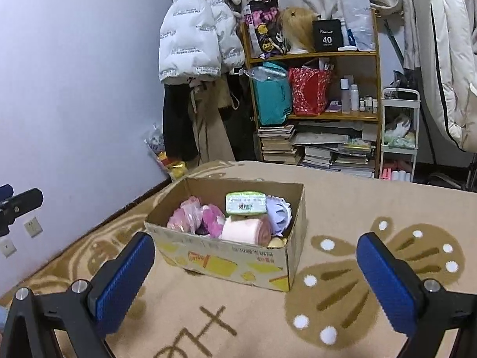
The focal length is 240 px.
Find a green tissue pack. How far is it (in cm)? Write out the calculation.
Pixel: (245, 203)
Edge pixels: (225, 204), (266, 202)
Apparent size = √((266 - 225)² + (204 - 202)²) = 41 px
True size ≈ 5.4 cm
Depth = focal length · true size / apparent size = 240 · 5.4 / 41 = 31.6 cm
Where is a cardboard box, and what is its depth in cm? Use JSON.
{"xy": [225, 259], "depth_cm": 32.9}
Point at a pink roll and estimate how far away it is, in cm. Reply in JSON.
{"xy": [245, 230], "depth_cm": 31.3}
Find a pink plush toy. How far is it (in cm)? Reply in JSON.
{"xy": [188, 218], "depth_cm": 41.4}
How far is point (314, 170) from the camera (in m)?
0.69
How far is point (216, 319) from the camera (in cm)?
30.3
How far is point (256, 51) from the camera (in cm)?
118.7
